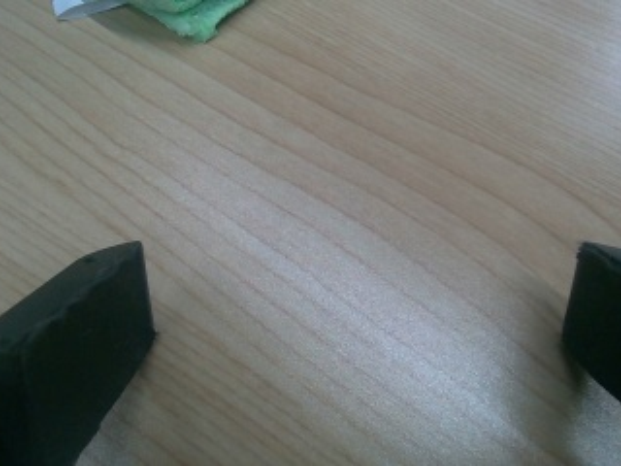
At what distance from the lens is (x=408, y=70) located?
13.2 cm

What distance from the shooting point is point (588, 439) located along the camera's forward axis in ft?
0.279

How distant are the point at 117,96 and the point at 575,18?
154 millimetres

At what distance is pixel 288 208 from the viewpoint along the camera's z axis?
111mm

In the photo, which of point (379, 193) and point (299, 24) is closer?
point (379, 193)

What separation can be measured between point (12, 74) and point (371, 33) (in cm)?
11.6

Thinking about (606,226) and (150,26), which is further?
(150,26)

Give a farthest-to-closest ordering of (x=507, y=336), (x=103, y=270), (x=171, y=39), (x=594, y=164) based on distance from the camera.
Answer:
(x=171, y=39)
(x=594, y=164)
(x=507, y=336)
(x=103, y=270)

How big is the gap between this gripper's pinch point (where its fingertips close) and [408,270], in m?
0.016

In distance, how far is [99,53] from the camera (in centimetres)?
13.8

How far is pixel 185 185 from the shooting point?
0.114 meters

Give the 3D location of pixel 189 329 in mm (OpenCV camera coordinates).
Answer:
(-28, 22, 97)

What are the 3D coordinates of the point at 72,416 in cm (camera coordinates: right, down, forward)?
(-3.5, 2.7, 6.3)

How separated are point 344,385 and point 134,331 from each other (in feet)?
0.145

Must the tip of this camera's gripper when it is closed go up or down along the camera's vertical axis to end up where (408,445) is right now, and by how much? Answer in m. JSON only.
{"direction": "down", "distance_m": 0.035}

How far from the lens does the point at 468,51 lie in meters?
0.136

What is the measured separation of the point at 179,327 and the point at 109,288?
3.0 centimetres

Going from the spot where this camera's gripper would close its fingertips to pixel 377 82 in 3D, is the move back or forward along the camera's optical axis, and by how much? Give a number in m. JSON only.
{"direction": "forward", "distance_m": 0.018}

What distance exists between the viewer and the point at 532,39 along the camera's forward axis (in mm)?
138

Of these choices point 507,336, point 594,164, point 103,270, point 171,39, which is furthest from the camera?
point 171,39

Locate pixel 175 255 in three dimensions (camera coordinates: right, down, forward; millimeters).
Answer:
(-33, 6, 105)

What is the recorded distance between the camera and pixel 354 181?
0.374 ft

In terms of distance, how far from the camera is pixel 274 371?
0.303 ft

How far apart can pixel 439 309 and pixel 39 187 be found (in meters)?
0.109

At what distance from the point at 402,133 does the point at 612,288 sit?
0.223ft

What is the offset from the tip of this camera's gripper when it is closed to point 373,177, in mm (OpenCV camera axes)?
(6, -24, 2)

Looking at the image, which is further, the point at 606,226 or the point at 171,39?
the point at 171,39
